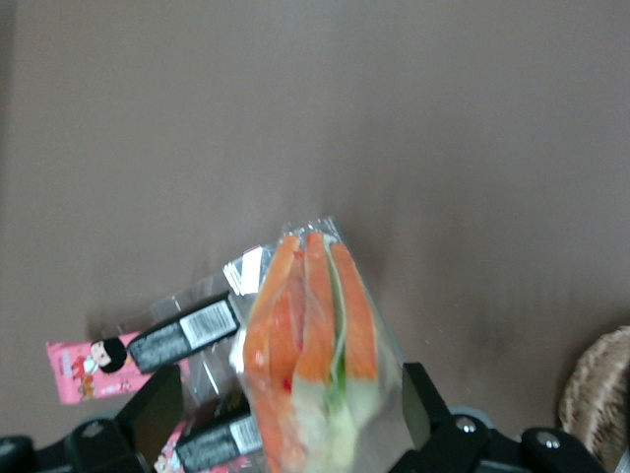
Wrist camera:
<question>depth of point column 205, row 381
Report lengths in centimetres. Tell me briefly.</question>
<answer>About 37.4 centimeters.</answer>
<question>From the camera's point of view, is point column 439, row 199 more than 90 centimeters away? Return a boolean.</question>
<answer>False</answer>
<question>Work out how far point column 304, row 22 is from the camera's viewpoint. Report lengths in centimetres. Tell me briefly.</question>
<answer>Estimated at 39.1 centimeters.</answer>
